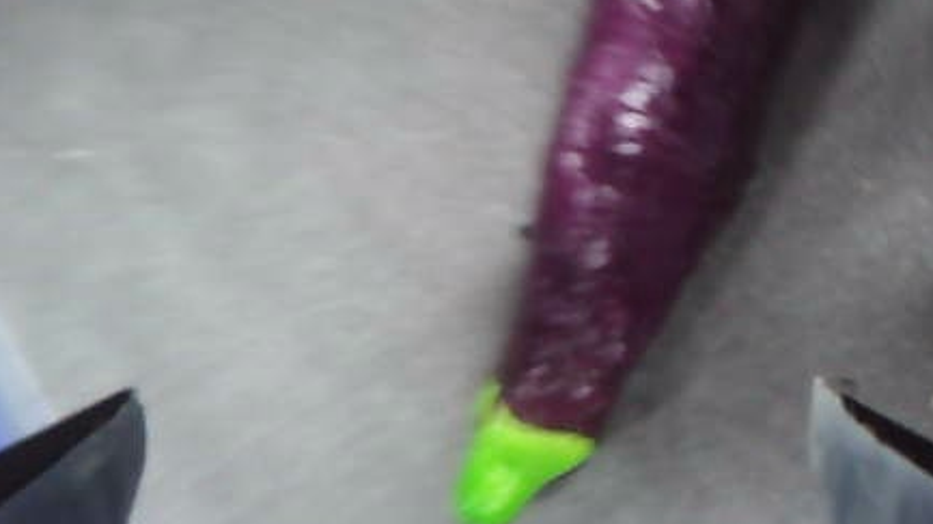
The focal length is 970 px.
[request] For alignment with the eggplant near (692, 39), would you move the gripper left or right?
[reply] Right.
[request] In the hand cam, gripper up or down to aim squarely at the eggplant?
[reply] Up.
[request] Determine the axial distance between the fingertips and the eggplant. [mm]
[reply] About 36 mm.
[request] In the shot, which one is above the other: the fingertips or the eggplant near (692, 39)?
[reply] The eggplant near (692, 39).
